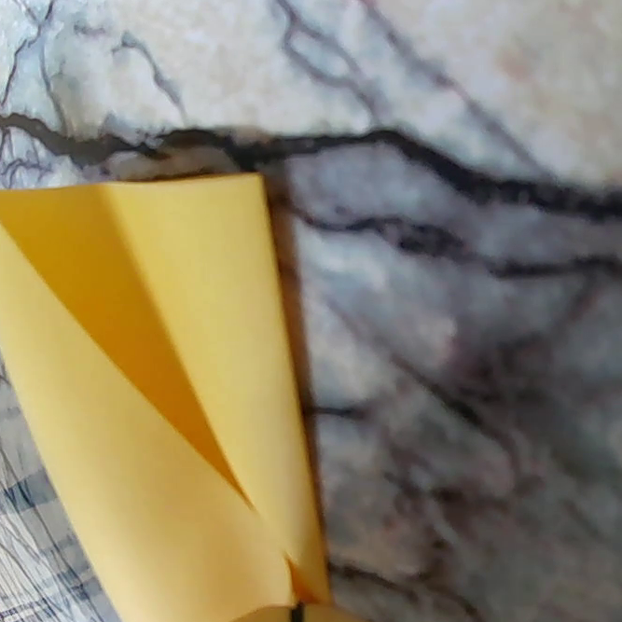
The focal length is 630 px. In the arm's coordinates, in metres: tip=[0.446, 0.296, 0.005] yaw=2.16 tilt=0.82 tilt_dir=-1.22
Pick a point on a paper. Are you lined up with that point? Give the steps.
Paper: at (132, 301)
Spot straight below the gripper: (316, 583)
Offset right in the picture: about -0.032 m
Offset up in the picture: about 0.042 m
Picture right, in the arm's axes = (cos(yaw), sin(yaw)) = (cos(2.16), sin(2.16)) = (-0.556, 0.831)
Picture up, in the arm's axes = (-sin(yaw), cos(yaw)) = (-0.831, -0.556)
Move = offset right * picture right + offset up * picture up = -0.032 * (-0.556, 0.831) + 0.042 * (-0.831, -0.556) = (-0.017, -0.050) m
Target = tip + move = (0.446, 0.296) + (-0.017, -0.050) = (0.429, 0.246) m
Length of the move = sqrt((-0.017)^2 + (-0.050)^2) = 0.053 m
Lined up (within 0.02 m)? 0.053 >= 0.02, so no
